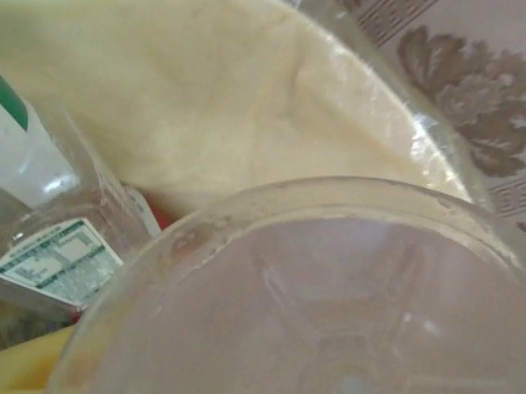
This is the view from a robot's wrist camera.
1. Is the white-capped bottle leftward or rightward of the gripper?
The white-capped bottle? left.
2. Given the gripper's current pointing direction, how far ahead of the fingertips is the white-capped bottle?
6.2 centimetres ahead.
